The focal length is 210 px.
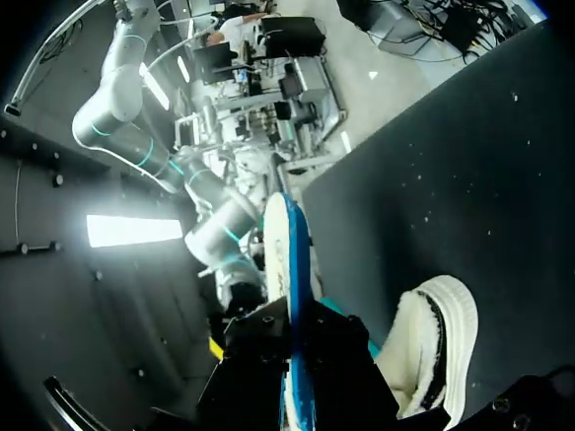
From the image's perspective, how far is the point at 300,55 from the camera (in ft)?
5.283

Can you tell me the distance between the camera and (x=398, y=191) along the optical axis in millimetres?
211

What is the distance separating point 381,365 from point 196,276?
4.981 m

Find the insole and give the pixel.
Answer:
(287,269)

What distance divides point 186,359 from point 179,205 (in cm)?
322.7

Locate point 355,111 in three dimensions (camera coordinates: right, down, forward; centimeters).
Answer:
(52.5, -82.0, 143.6)

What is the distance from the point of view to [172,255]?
358.8 centimetres

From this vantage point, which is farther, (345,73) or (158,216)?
(158,216)

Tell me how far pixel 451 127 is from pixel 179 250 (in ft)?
15.112

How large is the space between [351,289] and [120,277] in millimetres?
2919

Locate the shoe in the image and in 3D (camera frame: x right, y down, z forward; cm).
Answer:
(434,341), at (11.9, 10.2, 11.5)

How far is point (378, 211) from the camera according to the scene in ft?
0.876

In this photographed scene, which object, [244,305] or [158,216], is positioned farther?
[158,216]

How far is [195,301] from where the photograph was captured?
158.72 inches

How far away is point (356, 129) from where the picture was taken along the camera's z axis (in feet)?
4.932

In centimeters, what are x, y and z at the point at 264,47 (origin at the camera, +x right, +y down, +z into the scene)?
(-22.6, -155.7, 146.2)

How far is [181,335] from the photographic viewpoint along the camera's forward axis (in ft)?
9.968

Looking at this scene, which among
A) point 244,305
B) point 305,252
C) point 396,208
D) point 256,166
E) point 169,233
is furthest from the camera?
point 256,166

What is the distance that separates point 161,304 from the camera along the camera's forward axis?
2800 mm
